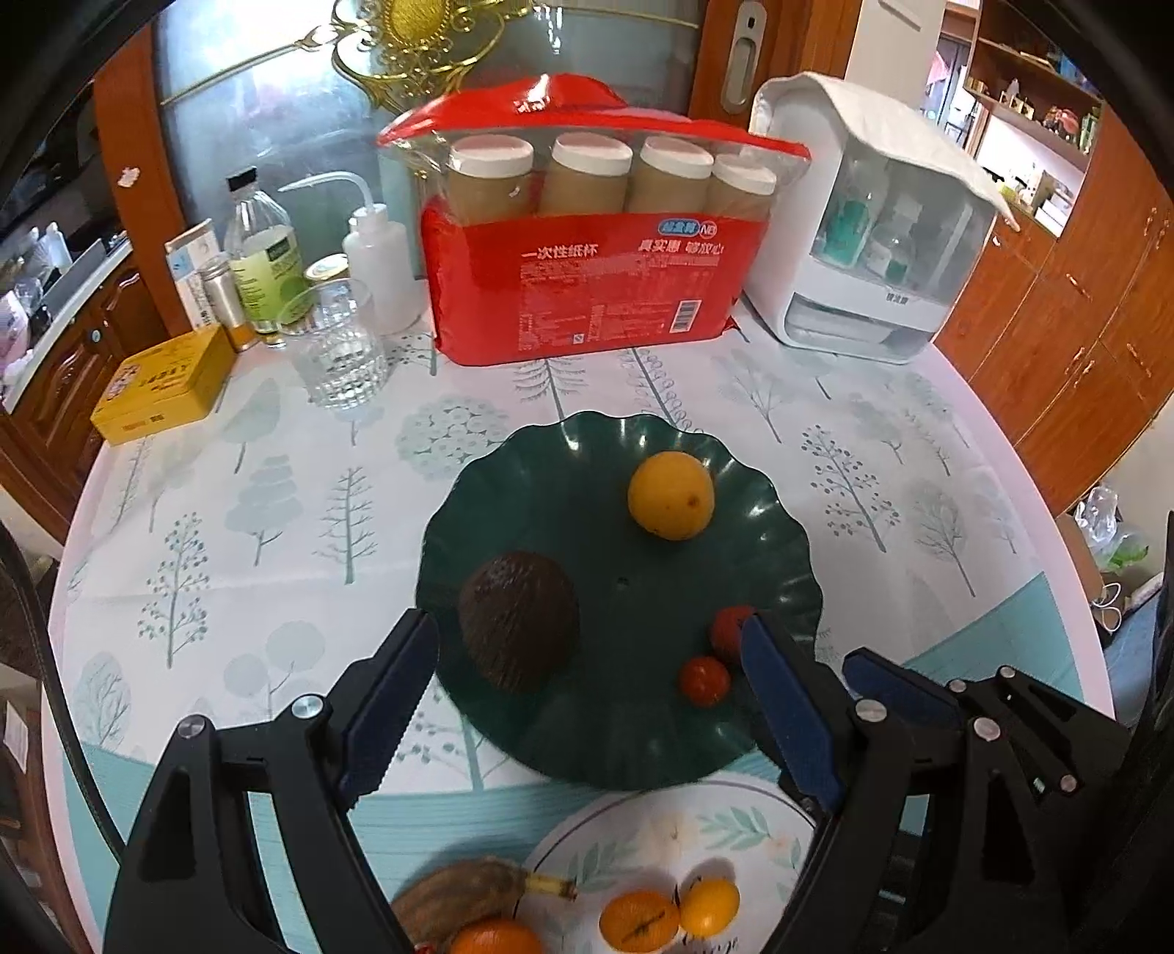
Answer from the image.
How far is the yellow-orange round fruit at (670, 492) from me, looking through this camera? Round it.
The camera is 0.26 meters from the yellow-orange round fruit at (670, 492).
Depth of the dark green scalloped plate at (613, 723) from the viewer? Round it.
I'd say 0.22 meters.
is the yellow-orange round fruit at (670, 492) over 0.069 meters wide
no
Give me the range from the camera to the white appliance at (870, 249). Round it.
It's roughly 0.35 meters from the lens.
